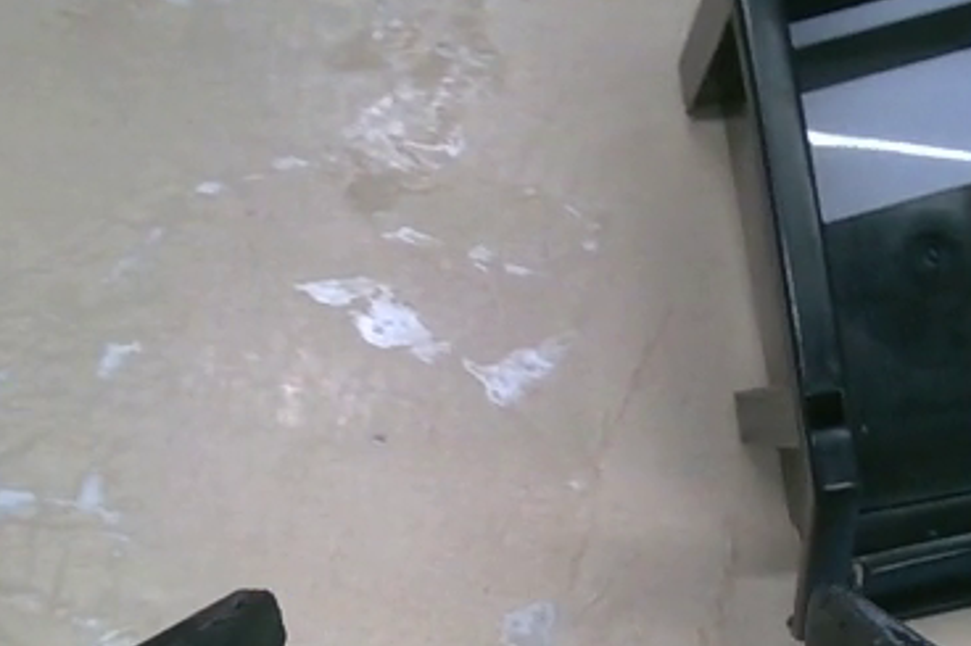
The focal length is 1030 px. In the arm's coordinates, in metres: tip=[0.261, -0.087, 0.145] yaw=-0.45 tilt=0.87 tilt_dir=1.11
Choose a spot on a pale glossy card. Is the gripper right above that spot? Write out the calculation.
Pale glossy card: at (930, 88)
Spot straight below the gripper: (552, 548)
Gap right in the image ≈ 0.101 m
Gap up in the image ≈ 0.124 m
Image right, in the arm's axes = (cos(yaw), sin(yaw)) = (cos(-0.45), sin(-0.45)) = (0.900, -0.435)
Image up, in the arm's axes = (-sin(yaw), cos(yaw)) = (0.435, 0.900)
Move = gap right × image right + gap up × image up = 0.101 × (0.900, -0.435) + 0.124 × (0.435, 0.900) = (0.145, 0.068) m
New position = tip + move = (0.261, -0.087) + (0.145, 0.068) = (0.406, -0.019) m
Length of the move = √(0.145² + 0.068²) = 0.160 m
Lined up (within 0.02 m)? 0.160 ≥ 0.02, so no
